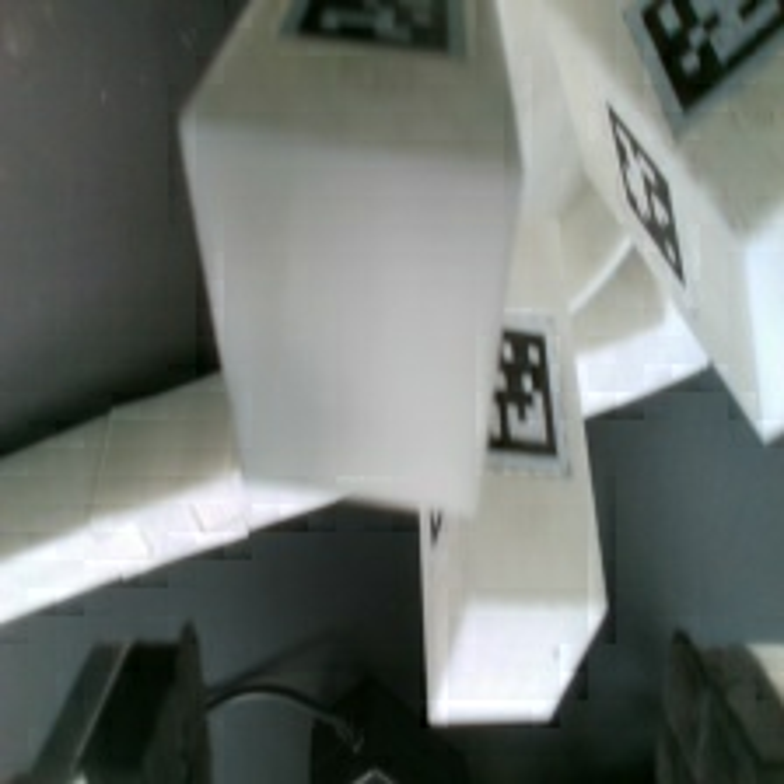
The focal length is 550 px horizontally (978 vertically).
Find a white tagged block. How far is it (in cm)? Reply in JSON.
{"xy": [355, 176], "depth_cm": 5.6}
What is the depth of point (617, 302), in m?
0.186
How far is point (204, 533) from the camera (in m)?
0.201
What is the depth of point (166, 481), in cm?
19.7
